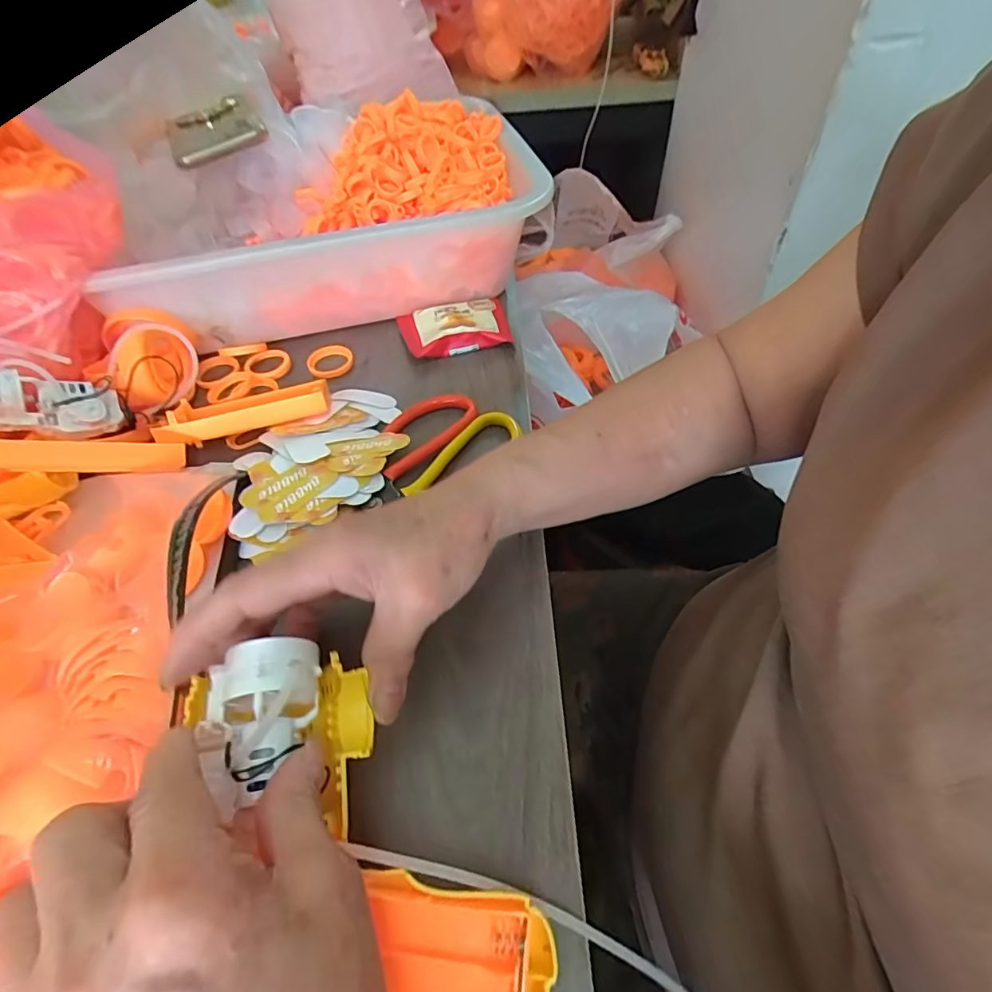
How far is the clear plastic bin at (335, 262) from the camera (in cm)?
46.1
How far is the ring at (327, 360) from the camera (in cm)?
41.4
